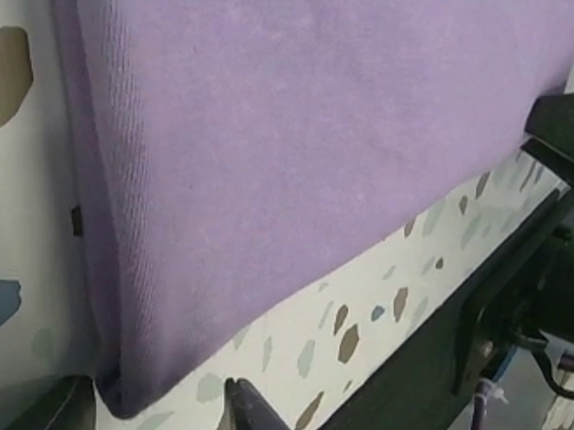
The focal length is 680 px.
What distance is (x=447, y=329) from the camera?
36.8cm

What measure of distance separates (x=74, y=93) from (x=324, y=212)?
0.080m

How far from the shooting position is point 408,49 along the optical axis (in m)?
0.183

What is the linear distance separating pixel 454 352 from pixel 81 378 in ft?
0.965

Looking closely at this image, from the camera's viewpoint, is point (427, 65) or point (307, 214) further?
point (427, 65)

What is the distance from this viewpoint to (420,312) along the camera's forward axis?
1.073 feet

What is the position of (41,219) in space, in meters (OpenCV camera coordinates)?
(-0.045, 0.001, 0.120)

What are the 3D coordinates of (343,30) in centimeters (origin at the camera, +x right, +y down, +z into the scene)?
(1.2, -4.1, 15.9)

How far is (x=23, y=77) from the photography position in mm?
108

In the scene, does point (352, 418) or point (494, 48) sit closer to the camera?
point (494, 48)

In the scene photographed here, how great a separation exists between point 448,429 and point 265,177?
1.152ft

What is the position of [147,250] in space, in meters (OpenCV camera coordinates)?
(-0.026, 0.007, 0.125)

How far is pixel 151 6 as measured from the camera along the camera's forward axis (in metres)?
0.112

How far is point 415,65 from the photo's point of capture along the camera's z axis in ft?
0.622

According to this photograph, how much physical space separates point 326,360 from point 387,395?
8.4 cm

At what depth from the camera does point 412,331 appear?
0.327 m

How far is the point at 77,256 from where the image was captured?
13.1cm

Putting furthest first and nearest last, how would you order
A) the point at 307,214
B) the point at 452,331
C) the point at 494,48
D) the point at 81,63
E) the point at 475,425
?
the point at 475,425, the point at 452,331, the point at 494,48, the point at 307,214, the point at 81,63

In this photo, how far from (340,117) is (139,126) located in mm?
65

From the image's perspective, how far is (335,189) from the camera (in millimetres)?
177

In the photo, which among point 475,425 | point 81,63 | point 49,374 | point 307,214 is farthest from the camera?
point 475,425

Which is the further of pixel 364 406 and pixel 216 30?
pixel 364 406

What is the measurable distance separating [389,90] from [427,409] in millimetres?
258
